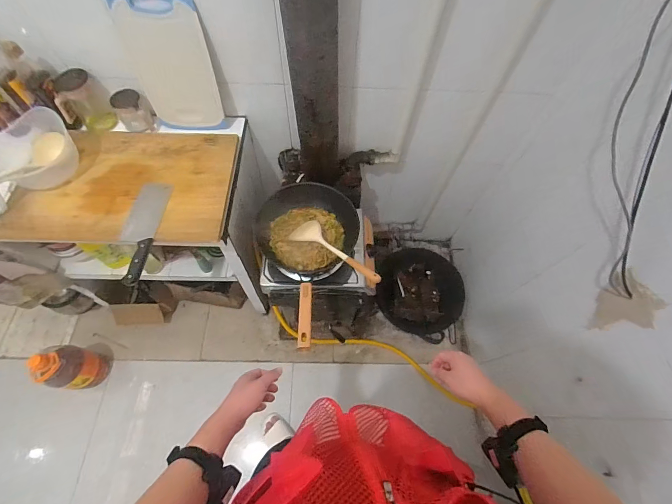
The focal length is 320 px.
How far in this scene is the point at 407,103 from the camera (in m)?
0.96

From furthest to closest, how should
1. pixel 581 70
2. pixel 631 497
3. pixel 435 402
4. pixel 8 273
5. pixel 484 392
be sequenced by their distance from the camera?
pixel 435 402 → pixel 8 273 → pixel 581 70 → pixel 631 497 → pixel 484 392

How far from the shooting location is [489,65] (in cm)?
84.1

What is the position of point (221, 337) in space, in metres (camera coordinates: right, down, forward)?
(-0.547, 0.409, 1.540)

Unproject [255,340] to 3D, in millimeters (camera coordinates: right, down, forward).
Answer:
(-382, 420, 1535)

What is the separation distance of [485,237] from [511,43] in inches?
33.59

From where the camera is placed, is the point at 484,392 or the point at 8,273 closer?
the point at 484,392

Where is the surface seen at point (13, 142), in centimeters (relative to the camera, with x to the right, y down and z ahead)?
(-95.4, -32.3, 95.7)

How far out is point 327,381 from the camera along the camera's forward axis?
1454 mm

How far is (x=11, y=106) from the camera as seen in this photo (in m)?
0.94

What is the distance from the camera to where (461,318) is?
1601mm

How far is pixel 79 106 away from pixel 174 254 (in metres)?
0.53

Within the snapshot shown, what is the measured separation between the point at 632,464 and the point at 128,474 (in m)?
1.68

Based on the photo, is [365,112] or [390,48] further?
[365,112]

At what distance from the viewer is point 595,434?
79.9 centimetres

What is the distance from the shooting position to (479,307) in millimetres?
1499

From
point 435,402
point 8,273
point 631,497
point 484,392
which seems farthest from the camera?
point 435,402

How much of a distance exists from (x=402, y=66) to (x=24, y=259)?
1348 millimetres

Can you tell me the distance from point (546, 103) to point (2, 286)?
6.148ft

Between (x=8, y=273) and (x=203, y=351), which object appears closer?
(x=8, y=273)

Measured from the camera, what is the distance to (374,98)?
0.97 m

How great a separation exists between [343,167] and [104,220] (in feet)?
2.50

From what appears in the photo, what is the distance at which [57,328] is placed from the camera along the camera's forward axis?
149.7 centimetres
